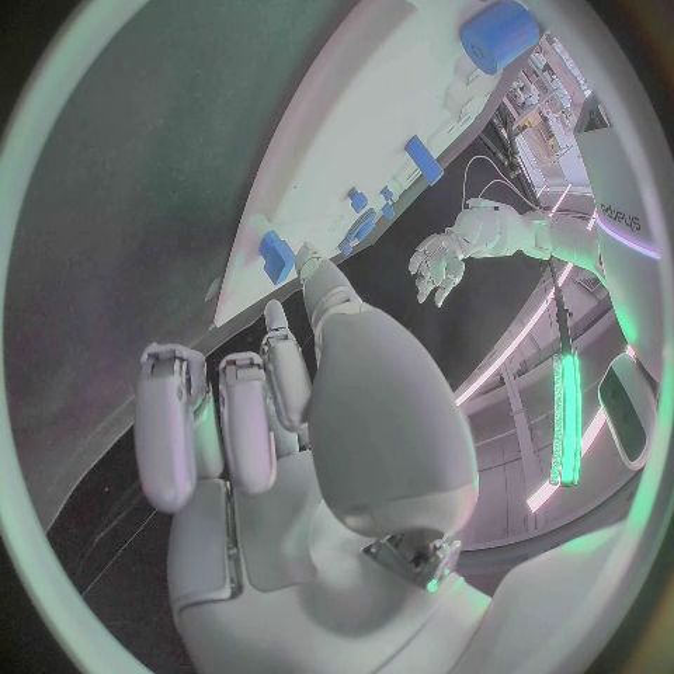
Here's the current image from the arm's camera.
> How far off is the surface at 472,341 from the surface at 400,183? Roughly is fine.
roughly 50 inches
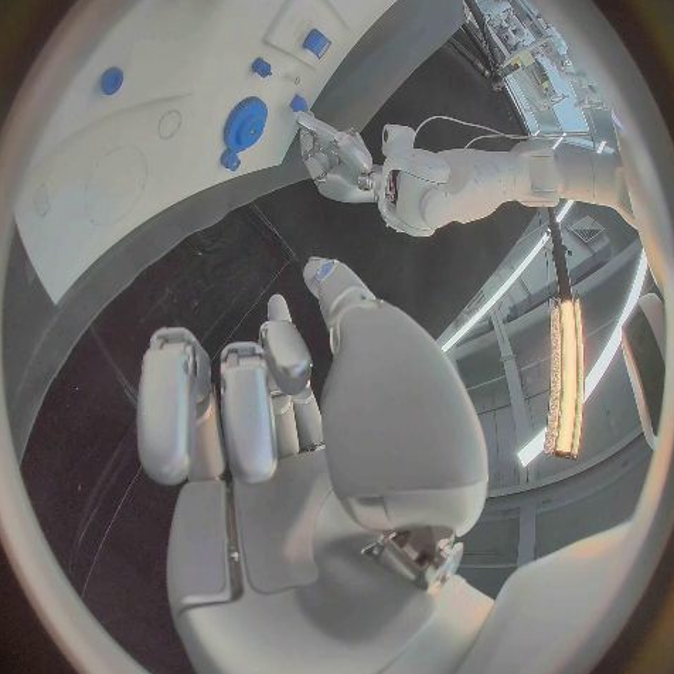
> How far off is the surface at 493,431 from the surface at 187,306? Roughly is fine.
roughly 134 inches
